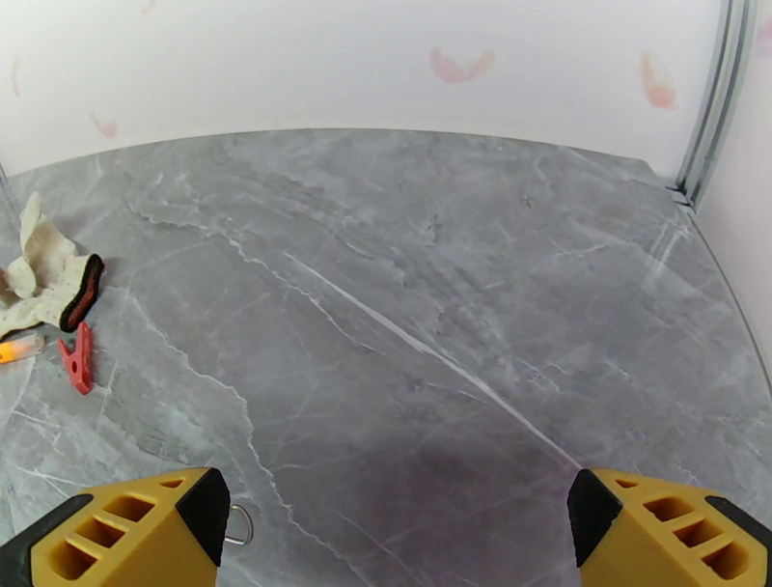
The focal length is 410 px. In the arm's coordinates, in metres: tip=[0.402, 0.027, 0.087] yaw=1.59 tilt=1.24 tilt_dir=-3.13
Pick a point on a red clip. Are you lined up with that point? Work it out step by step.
Red clip: pixel (76, 361)
Going straight down, the gripper lands at: (399, 546)
Error right in the picture ~ -0.207 m
Error up in the picture ~ 0.078 m
Picture right, in the arm's axes = (cos(yaw), sin(yaw)) = (cos(1.59), sin(1.59)) = (-0.019, 1.000)
Picture up, in the arm's axes = (-sin(yaw), cos(yaw)) = (-1.000, -0.019)
Move = error right * picture right + error up * picture up = -0.207 * (-0.019, 1.000) + 0.078 * (-1.000, -0.019) = (-0.074, -0.208) m
Target = tip + move = (0.402, 0.027) + (-0.074, -0.208) = (0.328, -0.181) m
Distance to move = sqrt((-0.074)**2 + (-0.208)**2) = 0.221 m
Lined up (within 0.02 m)? 0.221 >= 0.02, so no
